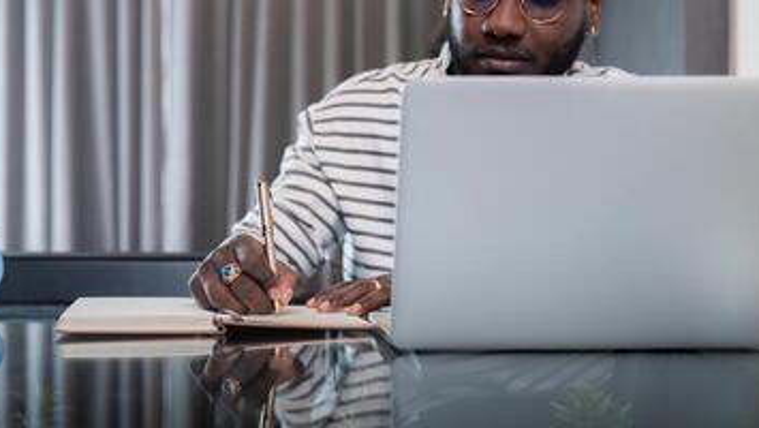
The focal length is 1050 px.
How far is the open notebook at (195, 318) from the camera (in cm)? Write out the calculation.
Edge pixels: (57, 322), (369, 322)
Real span ≈ 28.2 cm
Apparent span = 369 − 57 = 312 px
Distance = focal length × real span / apparent span = 1050 × 28.2 / 312 = 94.9 cm
